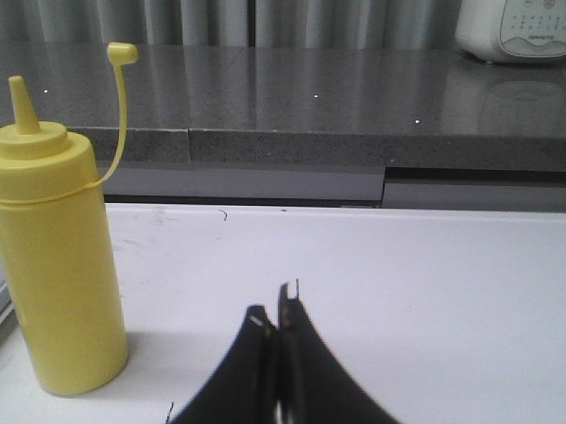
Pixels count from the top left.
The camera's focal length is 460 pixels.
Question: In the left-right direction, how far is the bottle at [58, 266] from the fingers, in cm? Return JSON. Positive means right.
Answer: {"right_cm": -12.2}

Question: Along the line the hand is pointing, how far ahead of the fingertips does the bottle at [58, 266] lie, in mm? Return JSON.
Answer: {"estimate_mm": 137}

